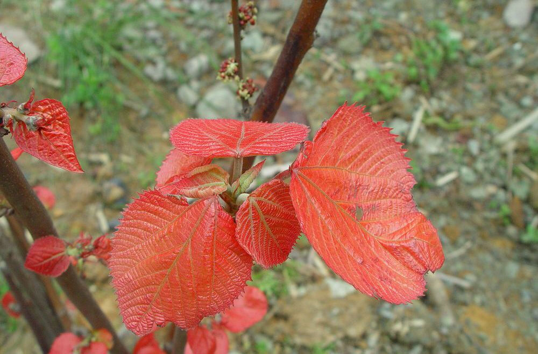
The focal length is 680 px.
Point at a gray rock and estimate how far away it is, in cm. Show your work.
Position in the image: (219, 103)
Opposite edges: (196, 108), (238, 99)
Apparent size = sqrt((238 - 196)^2 + (108 - 99)^2) = 43 px
Real size: about 5.0 cm
Depth = focal length * real size / apparent size = 680 * 5.0 / 43 = 79.1 cm
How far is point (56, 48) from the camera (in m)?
0.787
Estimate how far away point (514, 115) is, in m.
0.804
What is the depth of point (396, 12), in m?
0.869
